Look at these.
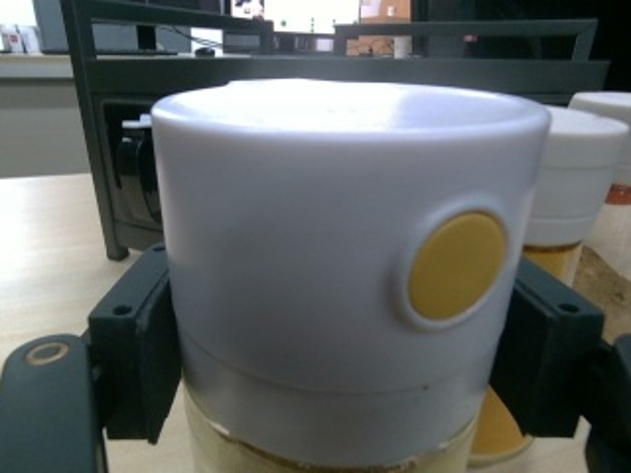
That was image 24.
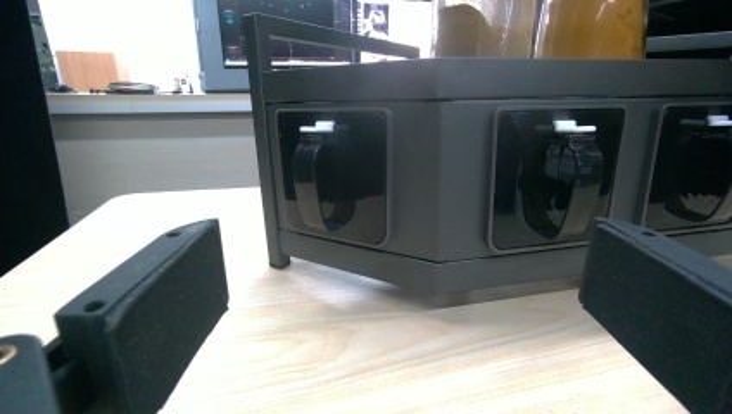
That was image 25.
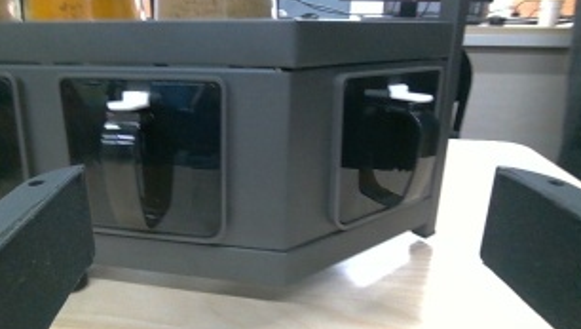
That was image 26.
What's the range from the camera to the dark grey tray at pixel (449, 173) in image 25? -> 168 millimeters
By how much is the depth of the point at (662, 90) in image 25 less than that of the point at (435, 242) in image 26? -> 123 millimeters
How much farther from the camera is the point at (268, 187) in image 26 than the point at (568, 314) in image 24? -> 123 millimeters
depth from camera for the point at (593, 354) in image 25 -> 163 millimeters
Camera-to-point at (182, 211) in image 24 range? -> 59 millimeters
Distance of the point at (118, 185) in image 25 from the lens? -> 1448 millimeters
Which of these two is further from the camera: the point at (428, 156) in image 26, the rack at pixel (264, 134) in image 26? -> the point at (428, 156) in image 26
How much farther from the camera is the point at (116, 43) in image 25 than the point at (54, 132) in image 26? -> 2884 millimeters
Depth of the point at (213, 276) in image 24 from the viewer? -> 59 millimeters
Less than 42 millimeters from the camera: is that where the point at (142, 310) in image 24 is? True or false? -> false
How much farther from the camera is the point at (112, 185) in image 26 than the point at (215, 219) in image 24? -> 121 millimeters
